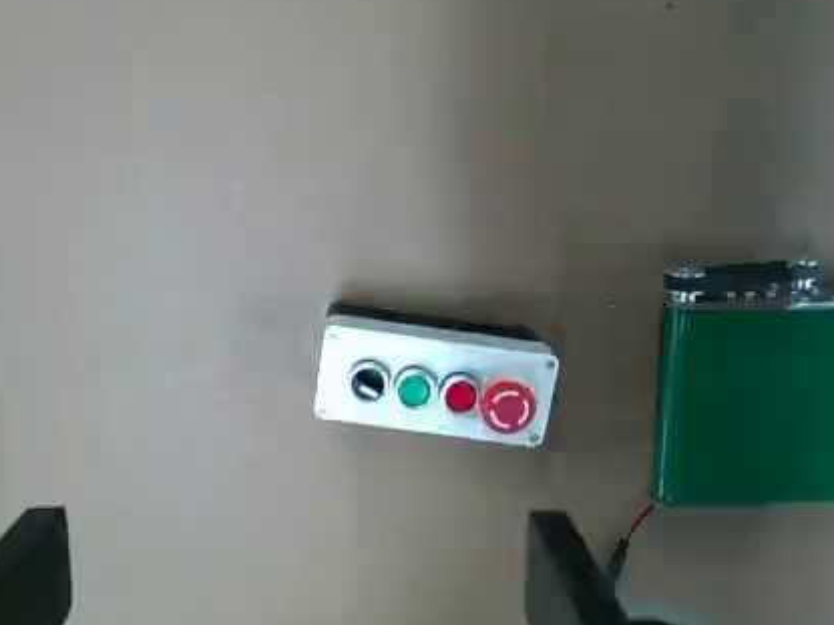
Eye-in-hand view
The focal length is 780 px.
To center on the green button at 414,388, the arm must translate right.
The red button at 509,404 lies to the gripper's right.
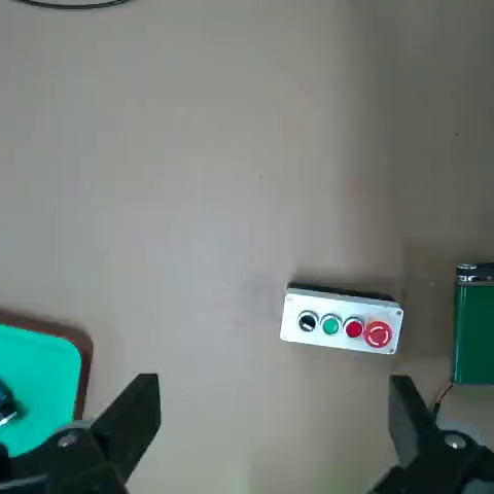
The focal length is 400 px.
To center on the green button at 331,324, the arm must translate right.
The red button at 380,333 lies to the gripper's right.
